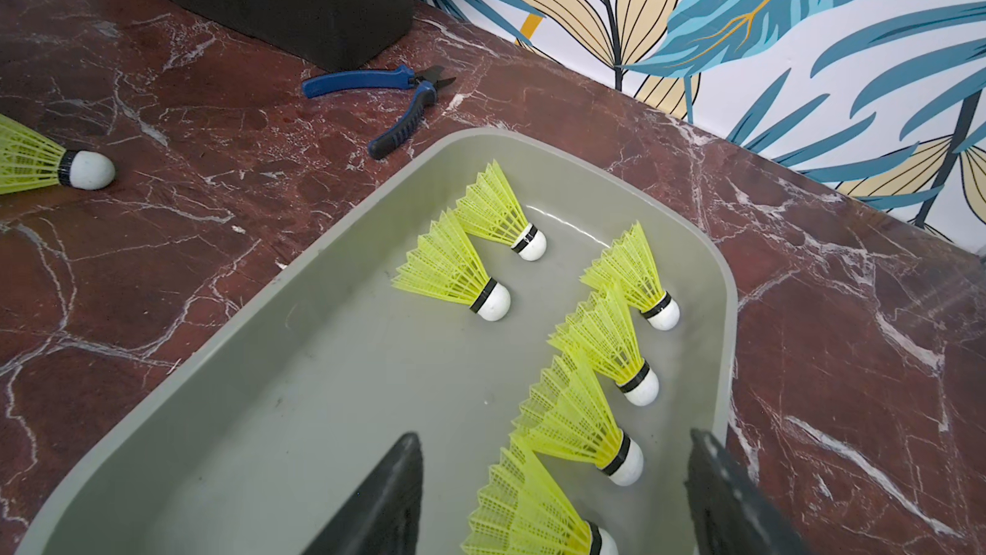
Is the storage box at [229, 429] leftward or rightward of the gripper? Left
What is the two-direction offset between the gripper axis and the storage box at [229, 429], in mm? 178 mm to the left and 110 mm down
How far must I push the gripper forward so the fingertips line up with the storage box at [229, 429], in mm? Approximately 90 mm
